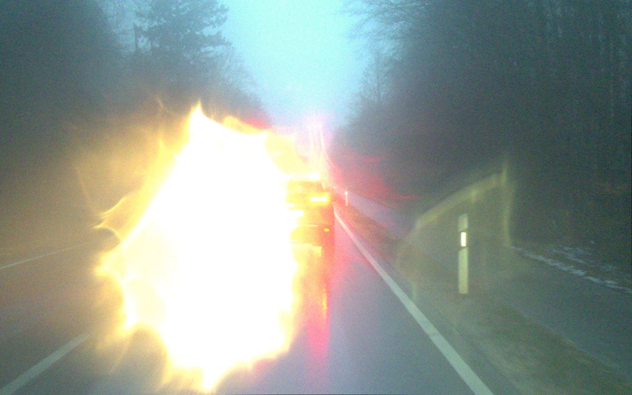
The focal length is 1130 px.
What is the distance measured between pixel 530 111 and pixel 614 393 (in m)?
46.4

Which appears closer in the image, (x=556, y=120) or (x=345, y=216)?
(x=345, y=216)

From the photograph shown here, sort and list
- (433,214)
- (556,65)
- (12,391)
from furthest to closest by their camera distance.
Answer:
1. (556,65)
2. (433,214)
3. (12,391)

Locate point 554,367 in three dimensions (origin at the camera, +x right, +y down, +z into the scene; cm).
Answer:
(198, 143, 930)

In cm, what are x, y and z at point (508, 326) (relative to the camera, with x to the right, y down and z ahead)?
(206, 140, 1197)

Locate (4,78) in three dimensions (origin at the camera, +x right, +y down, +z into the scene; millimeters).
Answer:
(-10678, -3947, 38864)

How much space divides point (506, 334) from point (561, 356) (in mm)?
1495

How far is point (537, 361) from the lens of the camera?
973 centimetres

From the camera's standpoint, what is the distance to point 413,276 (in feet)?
60.4

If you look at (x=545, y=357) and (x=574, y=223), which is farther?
(x=574, y=223)

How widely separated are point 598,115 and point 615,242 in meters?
6.89

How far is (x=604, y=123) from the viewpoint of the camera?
127ft

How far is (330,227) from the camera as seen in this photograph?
68.7 ft

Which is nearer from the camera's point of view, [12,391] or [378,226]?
[12,391]

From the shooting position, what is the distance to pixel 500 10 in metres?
39.1

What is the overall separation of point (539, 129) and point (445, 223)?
3950cm

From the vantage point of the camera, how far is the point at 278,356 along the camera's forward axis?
20713 mm

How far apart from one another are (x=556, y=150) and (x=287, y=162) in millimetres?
26558

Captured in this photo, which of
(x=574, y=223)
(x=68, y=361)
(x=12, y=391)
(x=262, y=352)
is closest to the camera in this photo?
(x=12, y=391)

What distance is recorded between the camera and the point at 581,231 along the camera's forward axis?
3613cm

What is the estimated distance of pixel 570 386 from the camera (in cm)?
871

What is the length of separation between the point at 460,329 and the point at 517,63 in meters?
42.4

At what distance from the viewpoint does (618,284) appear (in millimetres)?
18802
